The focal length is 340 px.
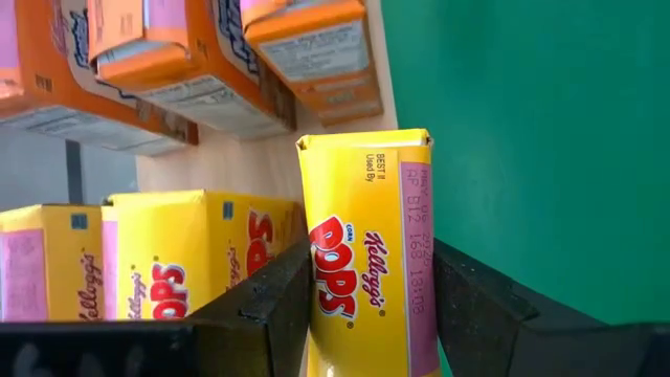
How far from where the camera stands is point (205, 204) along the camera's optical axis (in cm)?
11.2

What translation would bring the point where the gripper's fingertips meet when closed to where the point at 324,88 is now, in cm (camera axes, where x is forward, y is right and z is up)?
(5.0, -1.7, 6.8)

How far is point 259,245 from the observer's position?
0.490 feet

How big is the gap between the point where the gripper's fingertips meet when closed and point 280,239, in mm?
77

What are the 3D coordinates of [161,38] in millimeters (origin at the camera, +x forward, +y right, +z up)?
(114, -60, 52)

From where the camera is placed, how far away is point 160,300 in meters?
0.107

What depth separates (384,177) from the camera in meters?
0.089

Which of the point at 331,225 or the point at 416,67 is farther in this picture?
the point at 416,67

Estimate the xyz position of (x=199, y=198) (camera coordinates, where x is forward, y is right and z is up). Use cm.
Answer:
(11.2, -4.6, -0.2)

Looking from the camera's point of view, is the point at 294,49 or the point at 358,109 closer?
the point at 294,49

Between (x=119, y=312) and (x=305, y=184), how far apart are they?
75 mm

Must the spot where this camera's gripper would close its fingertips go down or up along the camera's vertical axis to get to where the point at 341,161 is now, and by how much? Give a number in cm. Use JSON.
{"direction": "up", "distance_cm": 2.7}

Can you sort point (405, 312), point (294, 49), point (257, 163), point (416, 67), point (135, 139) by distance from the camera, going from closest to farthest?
point (405, 312)
point (294, 49)
point (135, 139)
point (257, 163)
point (416, 67)

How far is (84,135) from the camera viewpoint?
0.186 meters

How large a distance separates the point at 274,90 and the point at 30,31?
0.106 m

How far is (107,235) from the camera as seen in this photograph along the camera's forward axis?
11.3 cm

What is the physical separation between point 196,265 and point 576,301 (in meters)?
0.349

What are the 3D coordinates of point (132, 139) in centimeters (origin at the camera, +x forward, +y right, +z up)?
(20.6, -12.6, 3.2)

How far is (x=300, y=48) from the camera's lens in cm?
12.1

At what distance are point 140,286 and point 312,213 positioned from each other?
0.064 metres

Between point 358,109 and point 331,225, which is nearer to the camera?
point 331,225

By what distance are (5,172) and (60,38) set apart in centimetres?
190.9

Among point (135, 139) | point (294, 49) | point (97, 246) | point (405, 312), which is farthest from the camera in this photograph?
point (135, 139)

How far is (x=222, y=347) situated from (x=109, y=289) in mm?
95

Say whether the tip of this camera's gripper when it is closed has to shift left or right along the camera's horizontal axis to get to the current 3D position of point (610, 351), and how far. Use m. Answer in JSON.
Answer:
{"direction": "right", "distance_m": 0.022}

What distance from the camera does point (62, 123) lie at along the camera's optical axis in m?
0.164

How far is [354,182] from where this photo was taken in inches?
3.52
